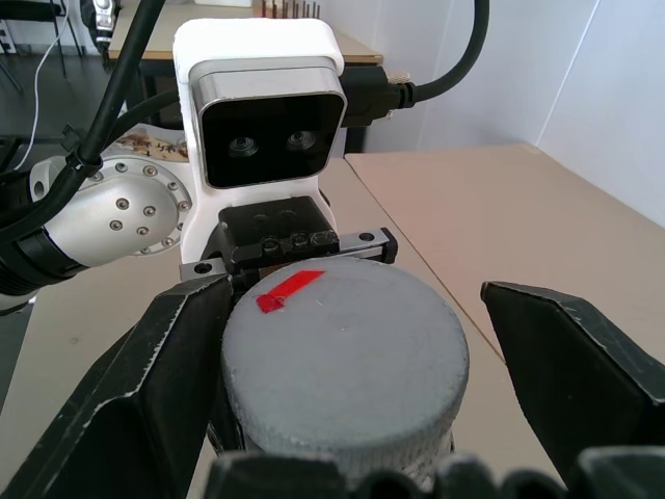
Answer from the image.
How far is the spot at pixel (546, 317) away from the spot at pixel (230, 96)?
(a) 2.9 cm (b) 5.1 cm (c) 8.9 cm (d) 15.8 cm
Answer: c
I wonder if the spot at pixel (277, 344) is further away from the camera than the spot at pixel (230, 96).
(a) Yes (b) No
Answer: b
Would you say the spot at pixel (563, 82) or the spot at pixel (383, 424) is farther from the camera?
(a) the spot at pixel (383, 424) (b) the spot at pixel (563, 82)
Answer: b
